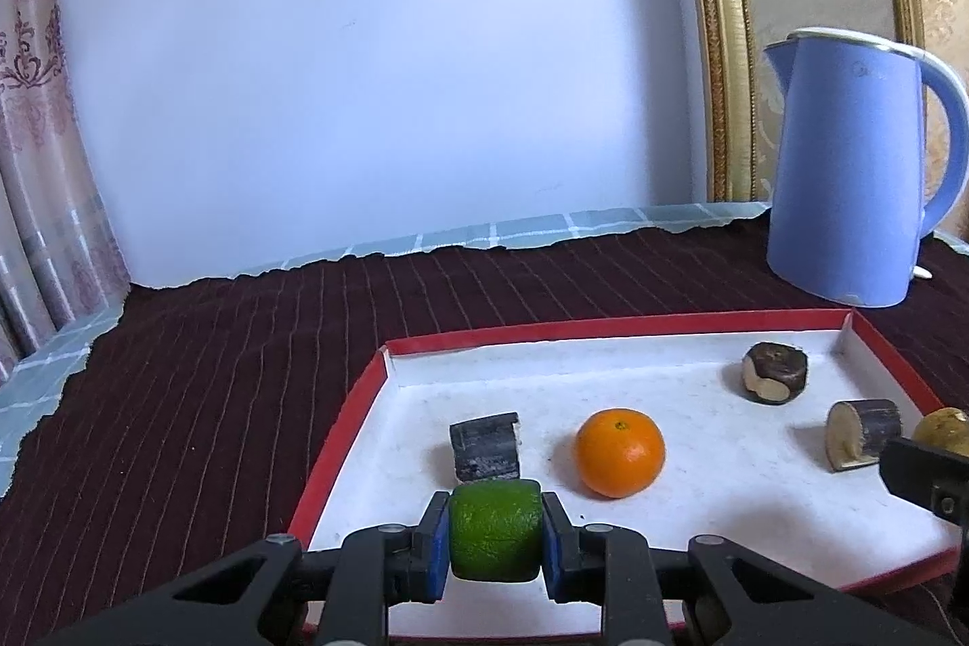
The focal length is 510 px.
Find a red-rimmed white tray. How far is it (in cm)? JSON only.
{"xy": [749, 475], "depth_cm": 22.6}
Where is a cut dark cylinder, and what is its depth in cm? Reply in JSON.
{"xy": [858, 425], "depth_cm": 19.6}
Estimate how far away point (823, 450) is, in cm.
22.7
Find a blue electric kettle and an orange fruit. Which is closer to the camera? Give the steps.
Blue electric kettle: at (850, 218), depth ≈ 32.0 cm
Orange fruit: at (617, 444), depth ≈ 21.7 cm
Comparison: 21.7 < 32.0
Closer: orange fruit
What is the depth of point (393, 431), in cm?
28.8
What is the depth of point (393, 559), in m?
0.104
